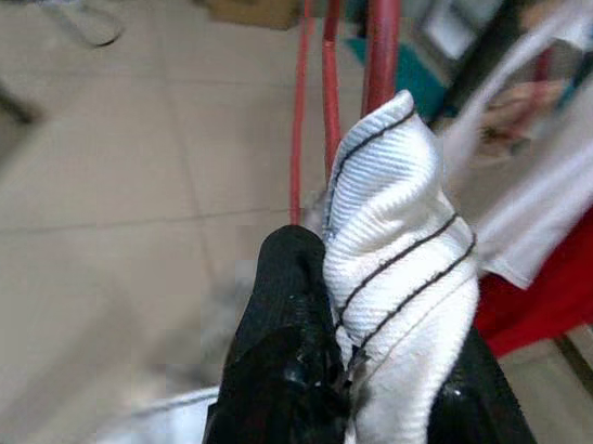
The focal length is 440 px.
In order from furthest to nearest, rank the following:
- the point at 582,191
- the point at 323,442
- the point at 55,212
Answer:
the point at 55,212, the point at 582,191, the point at 323,442

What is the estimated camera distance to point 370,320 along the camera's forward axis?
6.1 cm

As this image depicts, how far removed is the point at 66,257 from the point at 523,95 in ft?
2.740

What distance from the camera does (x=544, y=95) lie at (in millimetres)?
463

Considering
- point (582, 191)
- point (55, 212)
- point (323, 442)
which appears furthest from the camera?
point (55, 212)

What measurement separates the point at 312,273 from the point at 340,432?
23 millimetres

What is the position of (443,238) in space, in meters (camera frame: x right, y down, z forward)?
(0.021, 0.002, 0.063)

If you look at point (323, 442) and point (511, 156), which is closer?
point (323, 442)

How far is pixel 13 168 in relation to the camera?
95.4 centimetres

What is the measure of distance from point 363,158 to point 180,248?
0.904 metres

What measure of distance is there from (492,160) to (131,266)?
69.2 centimetres

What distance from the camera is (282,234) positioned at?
88 millimetres

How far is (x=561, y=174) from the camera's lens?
44.6 centimetres

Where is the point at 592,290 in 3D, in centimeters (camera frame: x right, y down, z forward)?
(32.9, 7.6, 47.9)

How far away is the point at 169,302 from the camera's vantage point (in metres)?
0.864

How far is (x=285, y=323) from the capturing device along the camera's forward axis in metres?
0.062

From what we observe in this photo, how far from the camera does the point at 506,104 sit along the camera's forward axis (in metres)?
0.489

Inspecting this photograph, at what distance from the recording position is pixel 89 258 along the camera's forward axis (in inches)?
34.47

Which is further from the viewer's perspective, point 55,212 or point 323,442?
point 55,212

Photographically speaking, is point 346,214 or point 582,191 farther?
point 582,191

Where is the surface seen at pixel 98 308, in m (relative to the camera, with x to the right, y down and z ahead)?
(-0.372, 0.161, 0.829)

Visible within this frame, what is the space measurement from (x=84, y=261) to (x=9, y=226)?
168 millimetres
